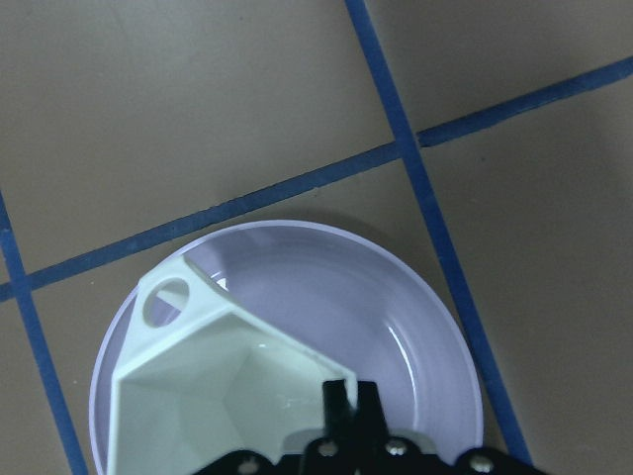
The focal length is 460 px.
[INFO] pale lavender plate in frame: yep
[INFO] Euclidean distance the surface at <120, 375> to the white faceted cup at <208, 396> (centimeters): 4.3
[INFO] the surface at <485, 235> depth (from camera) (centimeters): 24.6
